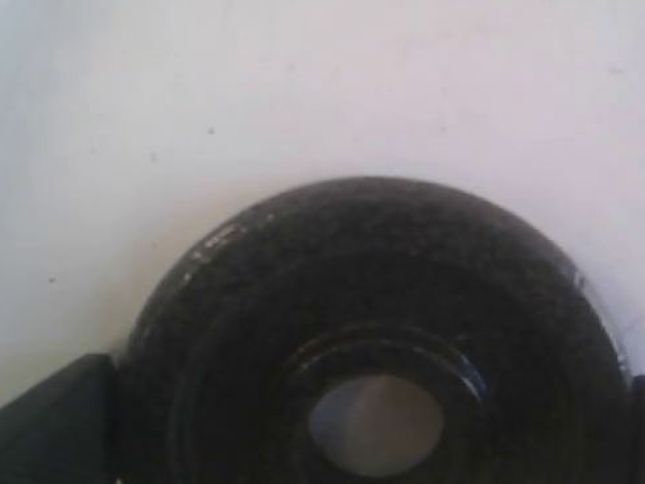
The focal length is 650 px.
The lateral shift required before the jaws line up with the white tray at (359, 92) is 0.3 centimetres left.
To center on the black plate at (227, 381), the arm must translate left.
Ignoring sideways offset, the white tray at (359, 92) is ahead of the fingertips along the gripper's axis by 0.8 centimetres.
